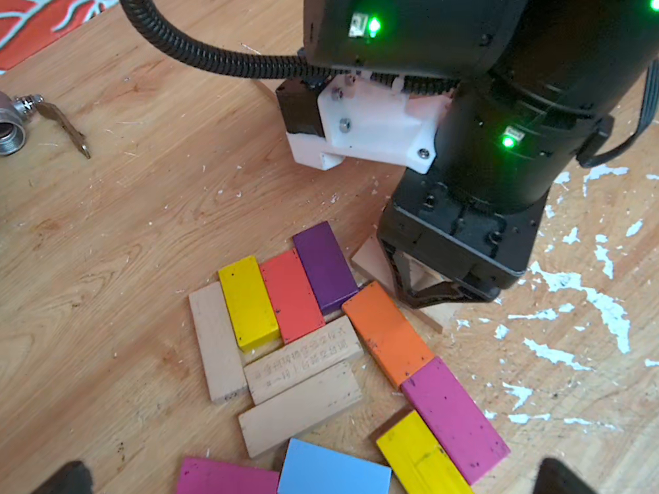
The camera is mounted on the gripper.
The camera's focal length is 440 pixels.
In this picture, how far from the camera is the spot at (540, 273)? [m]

0.305

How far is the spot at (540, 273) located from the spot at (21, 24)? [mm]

589

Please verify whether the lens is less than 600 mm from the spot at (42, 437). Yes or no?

yes

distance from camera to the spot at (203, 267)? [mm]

343

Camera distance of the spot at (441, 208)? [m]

0.200

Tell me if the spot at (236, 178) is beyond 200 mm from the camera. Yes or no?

yes

